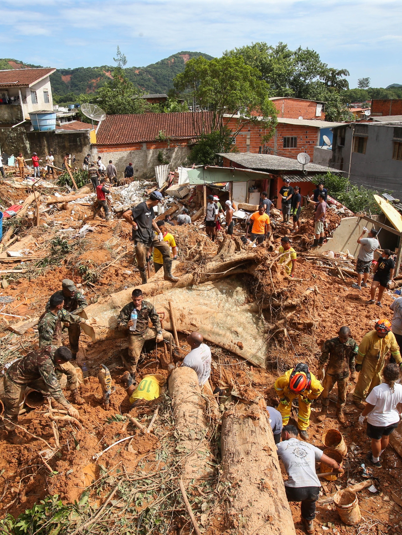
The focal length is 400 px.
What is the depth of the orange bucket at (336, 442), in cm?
488.7
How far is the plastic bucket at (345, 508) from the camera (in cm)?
425.0
